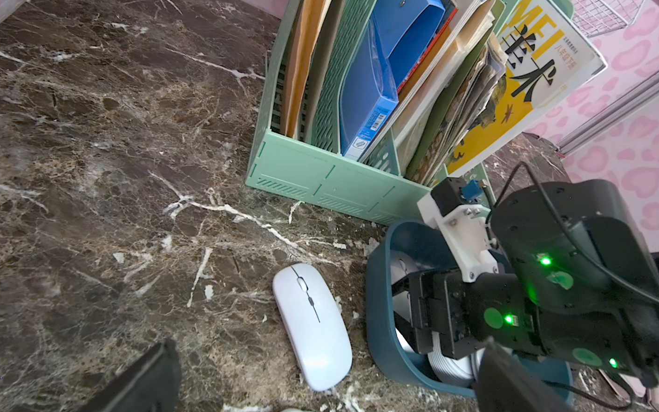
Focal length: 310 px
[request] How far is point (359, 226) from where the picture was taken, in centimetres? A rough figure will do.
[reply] Roughly 42 cm from the viewpoint.
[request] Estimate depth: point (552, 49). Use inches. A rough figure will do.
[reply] 15 in.
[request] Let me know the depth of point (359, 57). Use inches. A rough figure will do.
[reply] Maybe 14 in.
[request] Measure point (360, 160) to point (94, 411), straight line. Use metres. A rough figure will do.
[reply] Around 0.35 m.
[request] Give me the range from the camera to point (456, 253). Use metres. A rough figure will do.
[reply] Depth: 0.28 m.
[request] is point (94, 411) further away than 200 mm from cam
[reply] No.
